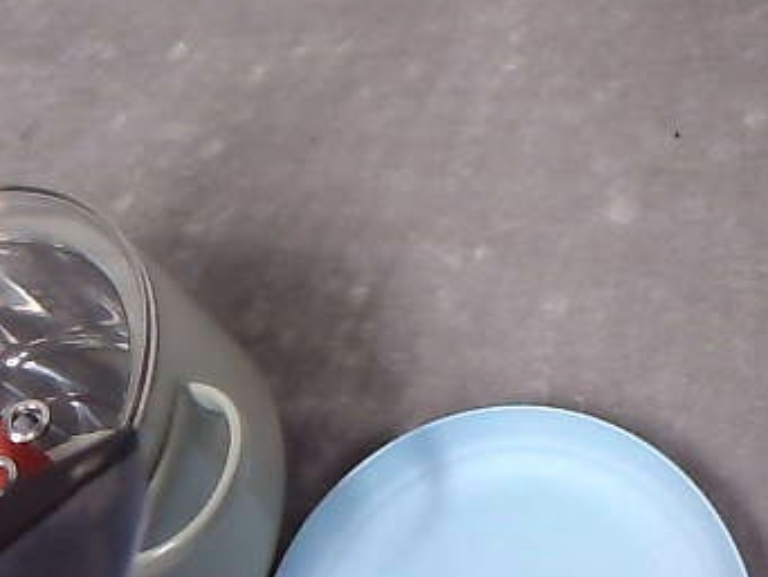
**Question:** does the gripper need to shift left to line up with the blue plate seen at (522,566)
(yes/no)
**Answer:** No

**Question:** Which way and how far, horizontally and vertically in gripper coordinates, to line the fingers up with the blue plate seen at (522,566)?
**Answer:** Right: 24 millimeters, down: 199 millimeters

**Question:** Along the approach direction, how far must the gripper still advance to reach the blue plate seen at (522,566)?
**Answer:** 231 millimeters

